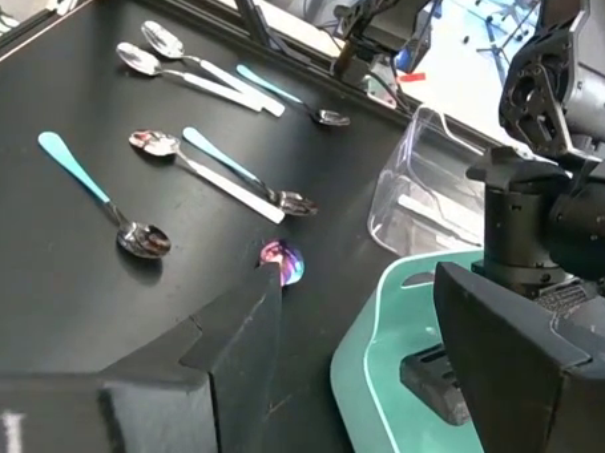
Prompt: From which side should air be blown at the teal handle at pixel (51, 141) to move it toward the photo's middle, left or right?
Response: left

Prompt: If the image were flipped top to bottom before planning, on which side, left or right, would the teal handle appear?
Response: left

